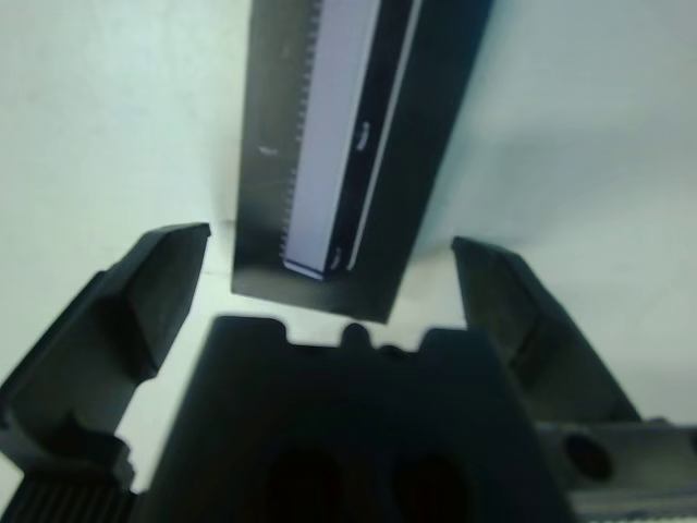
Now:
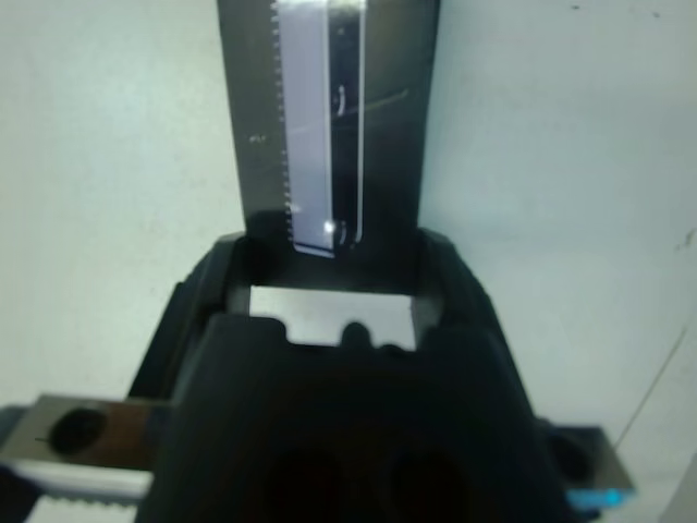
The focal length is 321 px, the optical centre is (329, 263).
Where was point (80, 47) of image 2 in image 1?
out of view
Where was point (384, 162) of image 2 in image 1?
moved
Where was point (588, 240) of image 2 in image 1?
out of view
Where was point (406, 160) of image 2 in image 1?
moved
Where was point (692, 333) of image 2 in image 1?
out of view
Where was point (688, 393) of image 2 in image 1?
out of view
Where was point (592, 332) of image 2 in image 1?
out of view
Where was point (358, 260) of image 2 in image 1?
moved
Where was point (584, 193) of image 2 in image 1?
out of view
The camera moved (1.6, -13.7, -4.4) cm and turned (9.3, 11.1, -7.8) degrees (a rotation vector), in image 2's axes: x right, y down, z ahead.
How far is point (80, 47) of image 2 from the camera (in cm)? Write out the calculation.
Match in image 1: out of view, so can't triangulate
Depth: about 13.4 cm
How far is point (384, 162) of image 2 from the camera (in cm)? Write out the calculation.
Match in image 1: it moved, so can't triangulate
Depth: about 9.6 cm
